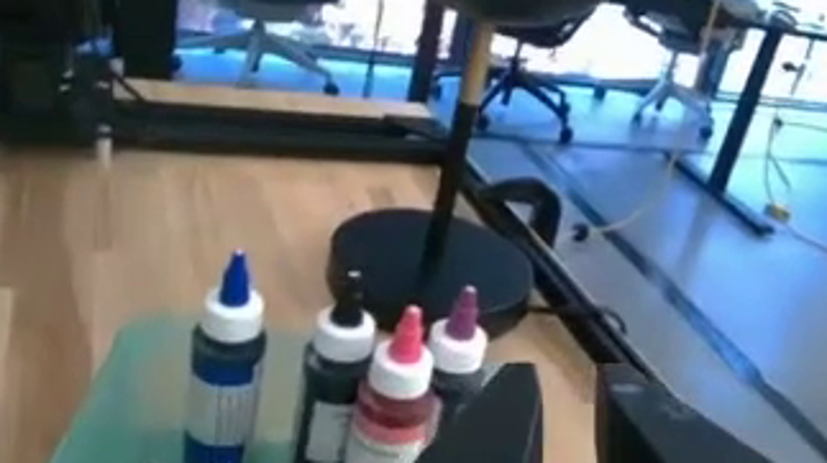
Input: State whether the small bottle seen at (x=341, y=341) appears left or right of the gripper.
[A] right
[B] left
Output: B
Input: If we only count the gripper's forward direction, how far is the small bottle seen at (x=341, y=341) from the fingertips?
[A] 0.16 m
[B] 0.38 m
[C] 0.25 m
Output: C
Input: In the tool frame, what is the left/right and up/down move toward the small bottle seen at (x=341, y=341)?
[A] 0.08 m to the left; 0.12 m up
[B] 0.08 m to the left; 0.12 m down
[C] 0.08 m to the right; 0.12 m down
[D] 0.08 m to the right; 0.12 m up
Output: B
